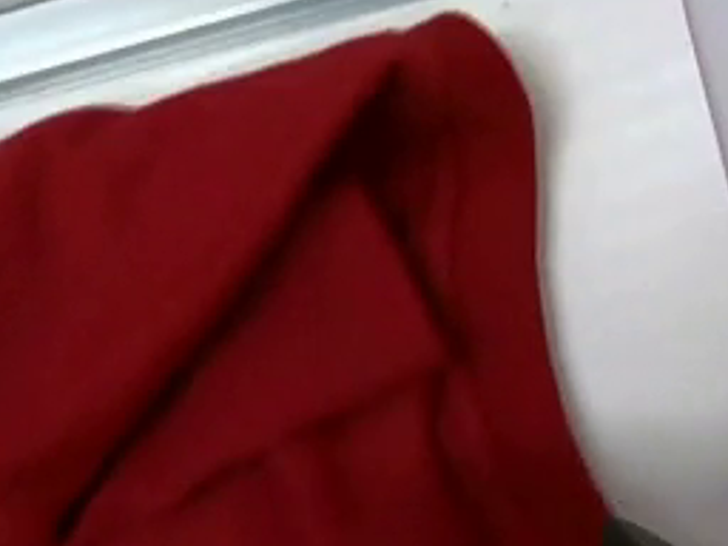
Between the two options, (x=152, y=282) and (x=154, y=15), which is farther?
(x=154, y=15)

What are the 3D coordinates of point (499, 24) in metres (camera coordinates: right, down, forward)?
(0.032, -0.059, 0.278)

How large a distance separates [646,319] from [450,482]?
5.6 centimetres

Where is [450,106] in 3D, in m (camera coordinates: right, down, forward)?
(0.020, -0.038, 0.266)

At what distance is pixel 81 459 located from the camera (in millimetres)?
255

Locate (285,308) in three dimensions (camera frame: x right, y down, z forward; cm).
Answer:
(-1.8, 0.8, 25.9)

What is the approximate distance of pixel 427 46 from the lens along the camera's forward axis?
0.862 ft

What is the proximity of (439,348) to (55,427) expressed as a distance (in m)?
0.09

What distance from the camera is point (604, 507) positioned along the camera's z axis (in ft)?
0.78

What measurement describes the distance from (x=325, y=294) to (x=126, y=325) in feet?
0.15

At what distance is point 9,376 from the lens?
26.0 cm

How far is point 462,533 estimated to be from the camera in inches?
9.54

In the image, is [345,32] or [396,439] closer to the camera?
[396,439]

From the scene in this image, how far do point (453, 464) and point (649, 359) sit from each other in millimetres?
49

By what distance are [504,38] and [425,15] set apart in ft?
0.07

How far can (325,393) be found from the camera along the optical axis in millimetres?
253

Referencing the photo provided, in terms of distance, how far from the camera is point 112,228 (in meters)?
0.26

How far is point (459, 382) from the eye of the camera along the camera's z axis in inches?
9.91

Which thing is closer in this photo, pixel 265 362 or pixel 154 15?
pixel 265 362

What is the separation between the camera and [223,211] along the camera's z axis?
256 millimetres

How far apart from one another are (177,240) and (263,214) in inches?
0.83
